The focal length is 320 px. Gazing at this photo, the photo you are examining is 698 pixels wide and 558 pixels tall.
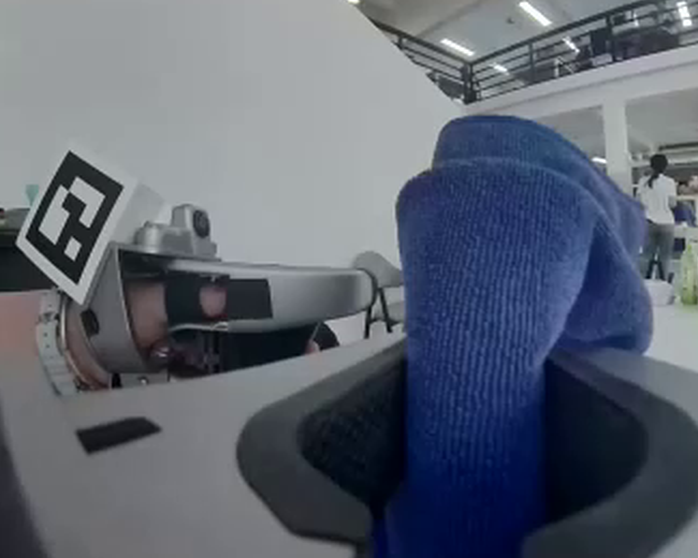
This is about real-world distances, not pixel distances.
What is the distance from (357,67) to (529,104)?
280.6cm

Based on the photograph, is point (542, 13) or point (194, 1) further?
point (542, 13)

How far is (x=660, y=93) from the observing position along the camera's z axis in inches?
74.48

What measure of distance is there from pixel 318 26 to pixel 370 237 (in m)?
1.515

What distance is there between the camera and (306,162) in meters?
2.003

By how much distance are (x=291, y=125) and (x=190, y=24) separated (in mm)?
817

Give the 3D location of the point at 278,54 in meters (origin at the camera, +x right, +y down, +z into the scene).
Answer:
(-0.532, -1.306, 1.759)

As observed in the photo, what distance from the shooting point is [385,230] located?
2405 mm

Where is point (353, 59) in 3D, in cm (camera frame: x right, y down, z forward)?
(-7.0, -152.2, 200.6)

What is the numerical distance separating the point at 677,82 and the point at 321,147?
3.600 m

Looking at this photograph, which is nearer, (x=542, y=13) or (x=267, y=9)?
(x=267, y=9)

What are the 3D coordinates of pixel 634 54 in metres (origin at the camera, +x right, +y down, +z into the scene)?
(3.367, -2.639, 2.225)

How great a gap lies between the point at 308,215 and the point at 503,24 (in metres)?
6.780

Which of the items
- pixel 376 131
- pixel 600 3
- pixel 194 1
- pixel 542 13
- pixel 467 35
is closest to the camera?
pixel 194 1

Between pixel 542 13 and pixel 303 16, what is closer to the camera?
pixel 303 16

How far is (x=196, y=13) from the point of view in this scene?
146.4cm

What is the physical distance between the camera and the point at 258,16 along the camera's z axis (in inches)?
64.29

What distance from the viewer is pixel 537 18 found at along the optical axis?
443.8 cm

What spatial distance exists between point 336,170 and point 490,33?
665.0 cm

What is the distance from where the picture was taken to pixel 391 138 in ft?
7.531

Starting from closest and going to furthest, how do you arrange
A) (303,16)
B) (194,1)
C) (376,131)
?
(194,1) → (303,16) → (376,131)

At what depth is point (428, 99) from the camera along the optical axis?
2407mm

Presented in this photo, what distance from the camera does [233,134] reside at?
5.742 ft
